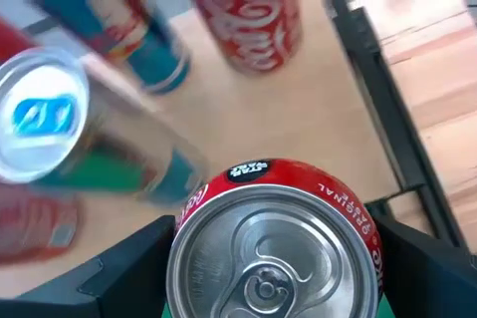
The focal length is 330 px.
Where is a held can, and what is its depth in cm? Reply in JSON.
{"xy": [275, 264], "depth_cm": 8.1}
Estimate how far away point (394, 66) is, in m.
0.365
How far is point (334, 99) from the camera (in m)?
0.233
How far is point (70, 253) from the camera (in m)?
0.259
